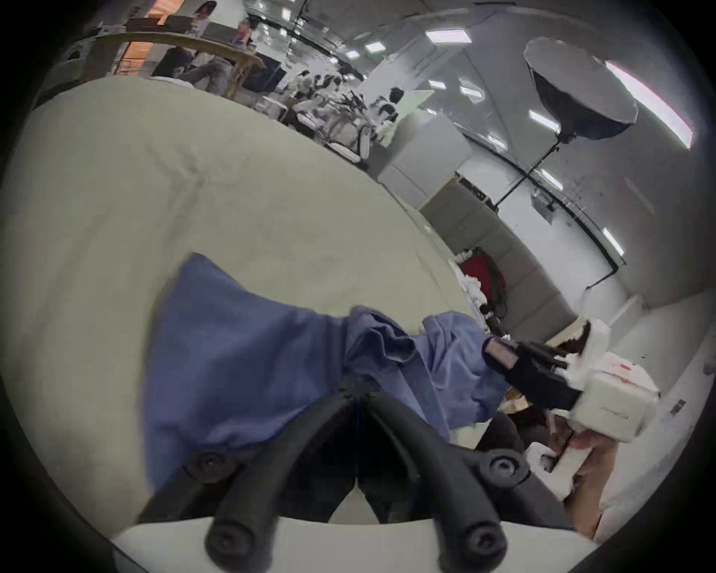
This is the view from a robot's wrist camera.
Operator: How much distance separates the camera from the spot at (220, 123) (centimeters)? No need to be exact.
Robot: 34 centimeters from the camera.
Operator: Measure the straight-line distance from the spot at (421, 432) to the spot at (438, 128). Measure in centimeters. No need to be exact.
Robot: Best guess: 361 centimeters.
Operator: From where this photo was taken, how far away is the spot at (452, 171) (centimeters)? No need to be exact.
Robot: About 305 centimeters from the camera.
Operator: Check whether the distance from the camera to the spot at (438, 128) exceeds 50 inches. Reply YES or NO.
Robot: YES
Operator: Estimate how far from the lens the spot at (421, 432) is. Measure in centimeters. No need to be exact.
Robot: Its depth is about 7 centimeters.
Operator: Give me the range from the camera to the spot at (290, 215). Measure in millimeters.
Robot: Its depth is about 278 millimeters.
